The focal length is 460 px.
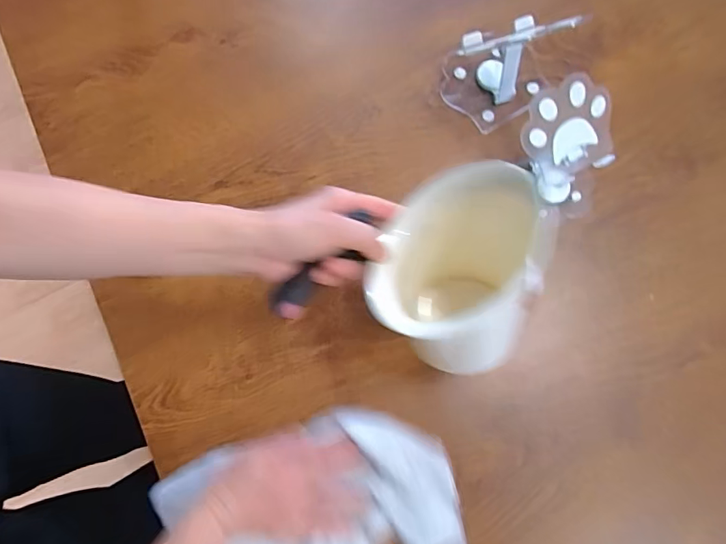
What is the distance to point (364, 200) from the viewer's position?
400 millimetres

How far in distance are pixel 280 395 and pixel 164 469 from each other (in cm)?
14.9

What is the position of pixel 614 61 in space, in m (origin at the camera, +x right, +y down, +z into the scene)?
(0.334, -0.280, 0.615)

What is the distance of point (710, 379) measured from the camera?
516mm

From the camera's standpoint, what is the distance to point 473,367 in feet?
1.396

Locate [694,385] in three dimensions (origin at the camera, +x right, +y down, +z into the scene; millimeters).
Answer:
(369, 127, 515)

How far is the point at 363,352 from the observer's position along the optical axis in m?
0.534

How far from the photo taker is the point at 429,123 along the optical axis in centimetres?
60.1

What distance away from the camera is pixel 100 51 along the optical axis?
0.632 metres

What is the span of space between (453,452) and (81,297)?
1233mm

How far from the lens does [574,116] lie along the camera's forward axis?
0.480 metres

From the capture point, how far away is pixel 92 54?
631 mm

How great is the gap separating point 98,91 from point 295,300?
1.526 ft

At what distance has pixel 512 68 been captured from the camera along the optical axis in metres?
0.560

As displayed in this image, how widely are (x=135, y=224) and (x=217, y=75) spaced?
0.360 m

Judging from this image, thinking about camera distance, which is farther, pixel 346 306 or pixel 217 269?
pixel 346 306

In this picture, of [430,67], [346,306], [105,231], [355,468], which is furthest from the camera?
[430,67]

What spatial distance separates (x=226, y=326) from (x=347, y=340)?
0.468ft

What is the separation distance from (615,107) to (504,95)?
0.147 meters

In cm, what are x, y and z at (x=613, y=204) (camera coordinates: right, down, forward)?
(30.8, -8.3, 56.8)

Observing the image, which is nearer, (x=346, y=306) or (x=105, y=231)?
(x=105, y=231)

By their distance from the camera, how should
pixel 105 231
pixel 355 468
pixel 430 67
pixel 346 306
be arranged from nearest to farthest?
pixel 105 231 → pixel 355 468 → pixel 346 306 → pixel 430 67
